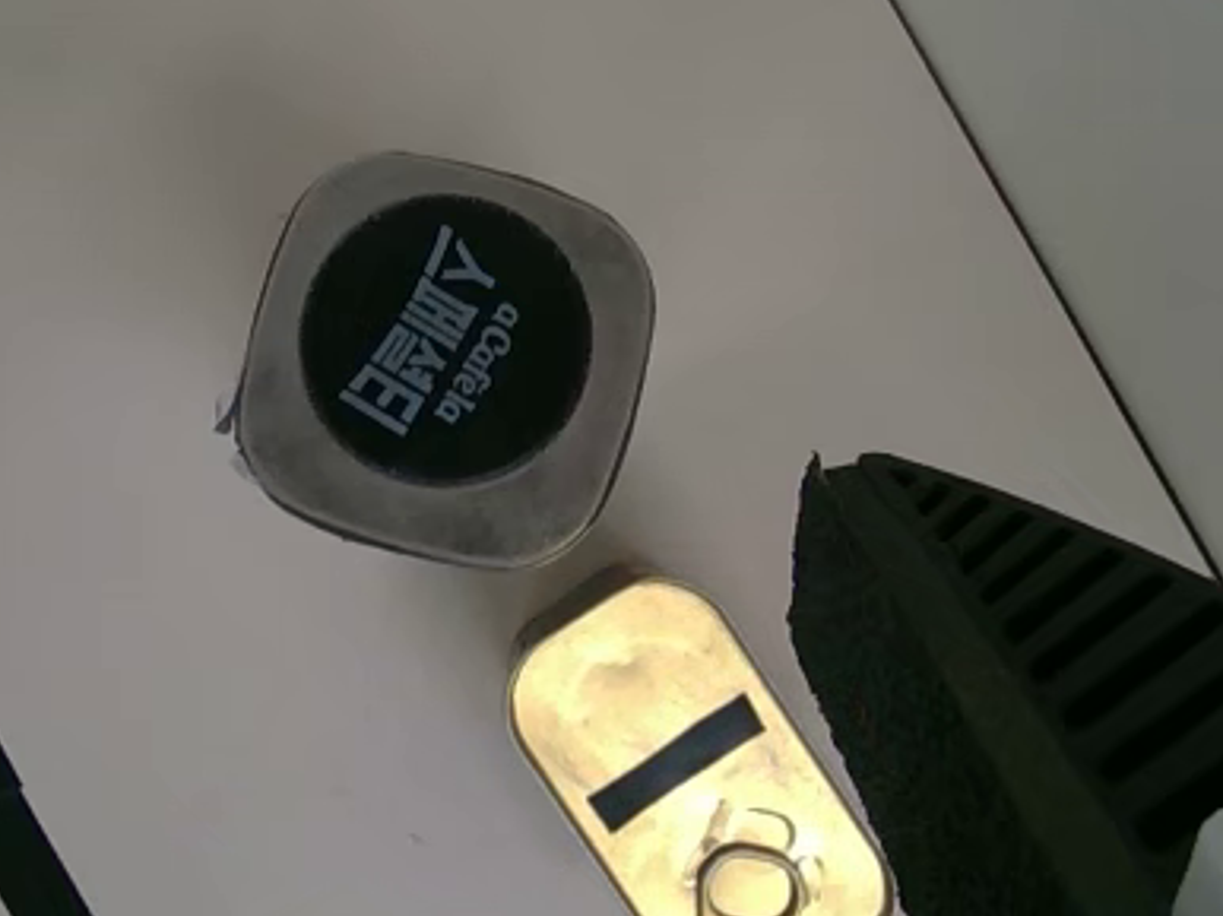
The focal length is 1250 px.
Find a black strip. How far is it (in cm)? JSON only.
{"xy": [733, 724], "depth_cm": 28.0}
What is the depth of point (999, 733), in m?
0.08
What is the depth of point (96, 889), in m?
0.33
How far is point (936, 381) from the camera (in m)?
0.33
